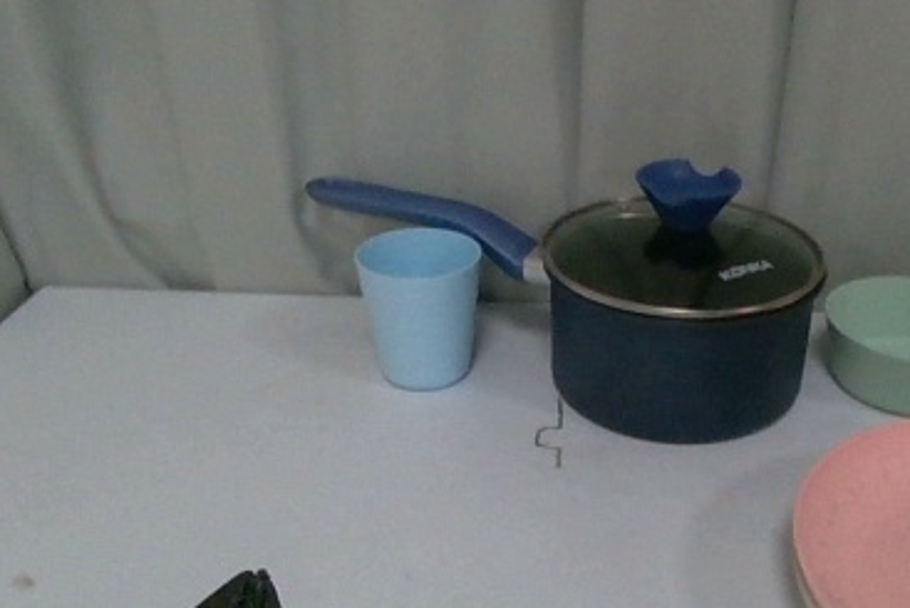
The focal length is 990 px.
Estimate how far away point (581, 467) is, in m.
0.559
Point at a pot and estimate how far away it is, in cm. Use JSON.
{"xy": [668, 323], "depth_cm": 53.2}
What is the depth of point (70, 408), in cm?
60.6
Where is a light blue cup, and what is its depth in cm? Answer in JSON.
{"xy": [437, 316], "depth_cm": 59.7}
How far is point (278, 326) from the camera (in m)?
0.699
